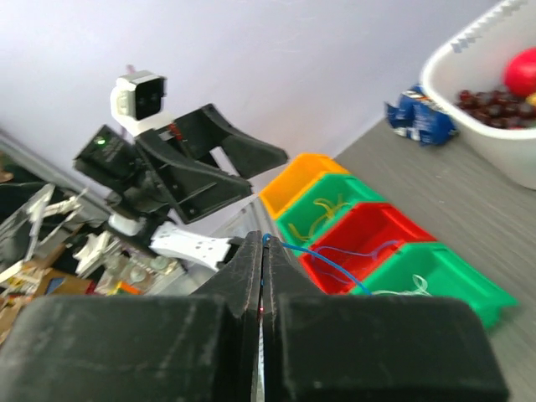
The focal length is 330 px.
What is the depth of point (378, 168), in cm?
67.1
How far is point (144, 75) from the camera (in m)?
0.342
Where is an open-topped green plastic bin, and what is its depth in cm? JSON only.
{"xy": [447, 275], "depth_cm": 45.5}
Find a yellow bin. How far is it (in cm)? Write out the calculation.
Position in the image: (307, 167)
Endpoints: (263, 202), (331, 159)
Size in the image = √((331 − 263)² + (202 − 159)²) = 80 px
Physical size ≈ 17.8 cm
Depth = focal length × physical size ÷ size in the image = 330 × 17.8 ÷ 80 = 73.4 cm
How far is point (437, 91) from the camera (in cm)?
50.8
